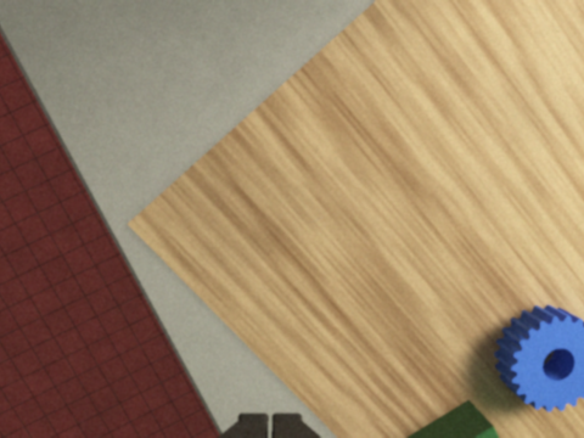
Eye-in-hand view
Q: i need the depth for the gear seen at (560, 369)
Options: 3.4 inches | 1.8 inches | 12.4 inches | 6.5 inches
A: 12.4 inches
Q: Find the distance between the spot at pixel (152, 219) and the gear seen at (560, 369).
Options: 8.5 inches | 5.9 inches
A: 8.5 inches
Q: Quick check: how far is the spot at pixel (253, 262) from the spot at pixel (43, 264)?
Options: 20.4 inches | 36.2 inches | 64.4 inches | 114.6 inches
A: 36.2 inches
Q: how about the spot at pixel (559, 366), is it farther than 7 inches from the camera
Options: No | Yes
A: Yes
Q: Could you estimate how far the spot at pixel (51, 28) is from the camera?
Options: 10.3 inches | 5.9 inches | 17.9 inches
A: 10.3 inches
